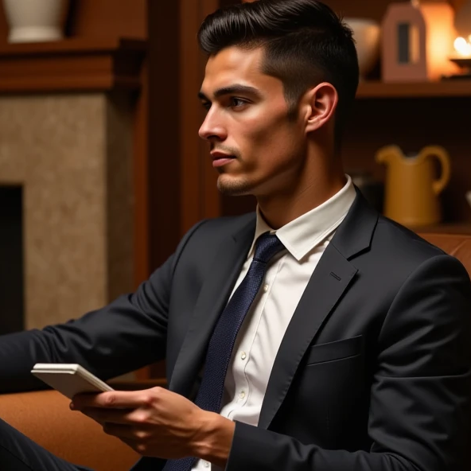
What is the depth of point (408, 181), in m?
2.434
